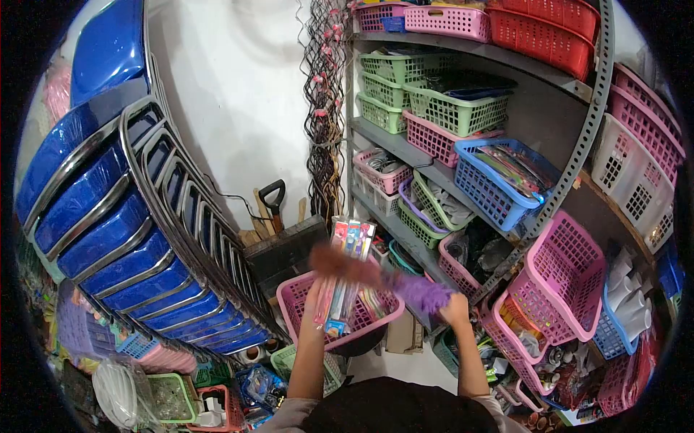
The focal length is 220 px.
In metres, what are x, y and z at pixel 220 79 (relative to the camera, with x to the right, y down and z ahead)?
(-0.526, -0.541, 0.649)

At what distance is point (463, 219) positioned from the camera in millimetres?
806

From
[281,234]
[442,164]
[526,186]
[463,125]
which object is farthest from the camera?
[281,234]

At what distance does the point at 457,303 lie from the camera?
0.461 meters

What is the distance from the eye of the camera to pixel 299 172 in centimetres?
113.6

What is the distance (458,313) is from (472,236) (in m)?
0.544

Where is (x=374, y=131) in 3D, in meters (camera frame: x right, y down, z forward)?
(0.105, -0.394, 0.997)

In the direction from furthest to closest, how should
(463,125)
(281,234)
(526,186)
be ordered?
(281,234) → (463,125) → (526,186)

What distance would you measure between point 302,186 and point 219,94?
680 millimetres

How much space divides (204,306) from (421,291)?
0.596 m

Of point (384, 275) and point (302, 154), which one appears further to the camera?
point (302, 154)

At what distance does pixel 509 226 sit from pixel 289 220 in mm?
1157

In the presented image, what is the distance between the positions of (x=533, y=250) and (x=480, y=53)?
551 millimetres

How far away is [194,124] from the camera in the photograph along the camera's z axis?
694 millimetres

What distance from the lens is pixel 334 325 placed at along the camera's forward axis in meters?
0.423

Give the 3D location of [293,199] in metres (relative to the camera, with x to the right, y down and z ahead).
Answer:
(-0.335, -0.086, 1.243)

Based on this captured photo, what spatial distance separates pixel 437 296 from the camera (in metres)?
0.474

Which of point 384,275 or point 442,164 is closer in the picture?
point 384,275

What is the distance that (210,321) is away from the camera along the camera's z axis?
1.789 feet

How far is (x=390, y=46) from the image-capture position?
742mm

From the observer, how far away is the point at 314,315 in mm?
419

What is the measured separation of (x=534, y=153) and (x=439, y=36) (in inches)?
21.61

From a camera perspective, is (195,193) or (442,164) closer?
(195,193)
